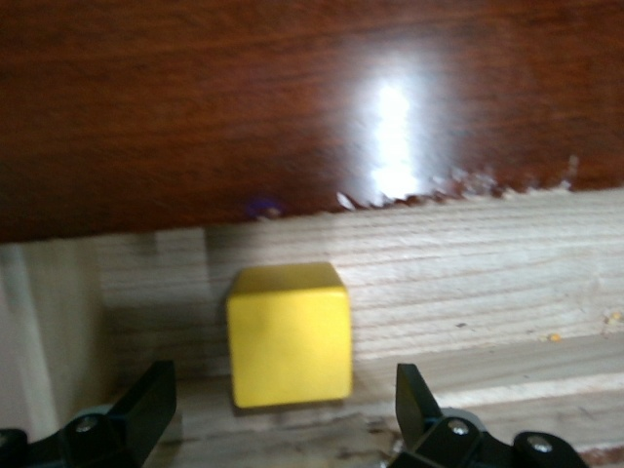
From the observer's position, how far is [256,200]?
0.357ft

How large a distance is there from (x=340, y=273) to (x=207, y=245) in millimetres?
73

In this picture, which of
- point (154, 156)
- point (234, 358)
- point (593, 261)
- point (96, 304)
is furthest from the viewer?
point (593, 261)

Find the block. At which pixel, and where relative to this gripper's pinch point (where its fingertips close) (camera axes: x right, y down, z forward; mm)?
(290, 334), offset (0, -17, -2)

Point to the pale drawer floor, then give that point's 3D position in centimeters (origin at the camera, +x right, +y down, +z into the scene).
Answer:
(468,284), at (8.8, 2.8, 21.4)

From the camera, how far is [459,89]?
0.362 ft

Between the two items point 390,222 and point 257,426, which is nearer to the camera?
point 257,426

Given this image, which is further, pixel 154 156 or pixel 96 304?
pixel 96 304

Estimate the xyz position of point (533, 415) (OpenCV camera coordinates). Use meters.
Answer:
(0.103, 0.085, 0.175)

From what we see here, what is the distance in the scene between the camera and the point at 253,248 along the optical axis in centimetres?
20.0

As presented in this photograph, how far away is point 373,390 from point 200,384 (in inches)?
3.63

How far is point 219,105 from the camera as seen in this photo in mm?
106

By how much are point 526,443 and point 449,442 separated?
19 mm

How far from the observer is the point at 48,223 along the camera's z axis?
0.344ft

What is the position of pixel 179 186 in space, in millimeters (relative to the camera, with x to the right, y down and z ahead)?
(-38, -14, 107)

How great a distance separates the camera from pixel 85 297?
17.7 cm

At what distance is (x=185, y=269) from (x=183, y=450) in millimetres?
84

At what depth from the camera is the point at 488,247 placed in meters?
0.21

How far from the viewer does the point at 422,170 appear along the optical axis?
11.2 centimetres
